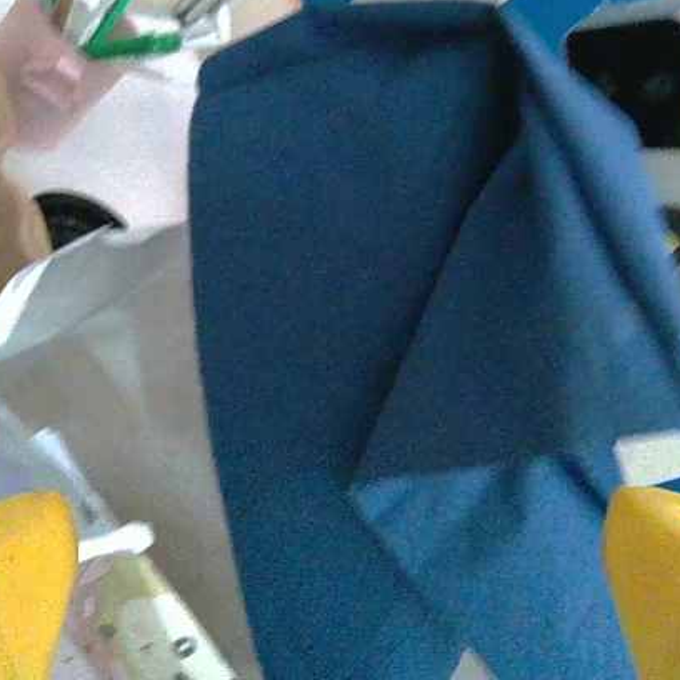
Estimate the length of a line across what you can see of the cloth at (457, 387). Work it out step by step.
True span ≈ 16.0 cm
Opposite edges: (437, 2), (471, 647)
Span in the image = √((471 - 437)² + (647 - 2)²) = 646 px
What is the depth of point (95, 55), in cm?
47.1
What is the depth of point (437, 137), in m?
0.149
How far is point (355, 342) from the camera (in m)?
0.157
